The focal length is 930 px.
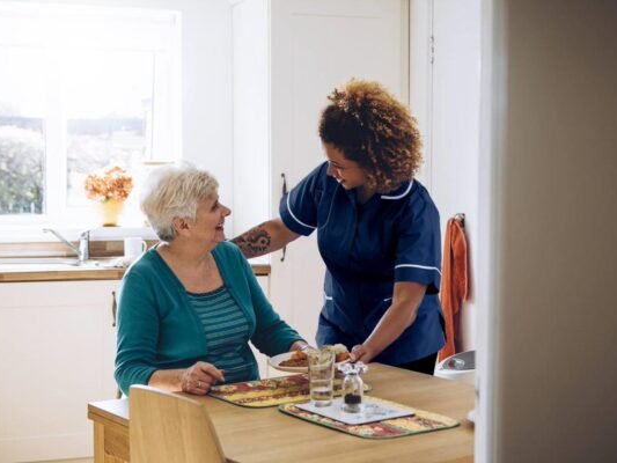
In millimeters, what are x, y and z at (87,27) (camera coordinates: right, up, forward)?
(-1092, 1009, 4599)

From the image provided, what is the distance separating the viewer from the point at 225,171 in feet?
15.2

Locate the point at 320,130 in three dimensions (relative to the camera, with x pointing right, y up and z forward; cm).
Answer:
(3, 28, 256)

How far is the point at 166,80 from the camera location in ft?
15.6

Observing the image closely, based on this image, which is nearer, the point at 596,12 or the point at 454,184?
the point at 596,12

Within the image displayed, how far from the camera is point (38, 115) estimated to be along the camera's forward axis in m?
4.56

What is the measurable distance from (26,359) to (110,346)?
0.35 metres

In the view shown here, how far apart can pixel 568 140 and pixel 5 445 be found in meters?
3.42

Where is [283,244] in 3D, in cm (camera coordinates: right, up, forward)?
(-8, -4, 289)

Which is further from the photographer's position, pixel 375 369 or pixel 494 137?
pixel 375 369

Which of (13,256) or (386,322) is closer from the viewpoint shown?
(386,322)

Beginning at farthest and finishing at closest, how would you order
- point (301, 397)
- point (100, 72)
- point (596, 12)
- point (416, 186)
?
point (100, 72) > point (416, 186) > point (301, 397) > point (596, 12)

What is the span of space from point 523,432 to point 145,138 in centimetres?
406

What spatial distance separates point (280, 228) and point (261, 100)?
1.45 meters

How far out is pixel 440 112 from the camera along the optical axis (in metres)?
4.06

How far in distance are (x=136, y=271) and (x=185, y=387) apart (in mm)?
342

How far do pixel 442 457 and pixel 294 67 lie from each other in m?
2.65

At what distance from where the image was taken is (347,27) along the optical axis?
417cm

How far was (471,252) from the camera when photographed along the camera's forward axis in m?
3.84

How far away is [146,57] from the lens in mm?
4738

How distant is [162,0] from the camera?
4473 millimetres

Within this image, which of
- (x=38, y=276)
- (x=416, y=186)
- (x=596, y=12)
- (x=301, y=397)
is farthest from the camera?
(x=38, y=276)

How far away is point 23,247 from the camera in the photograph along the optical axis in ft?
14.3
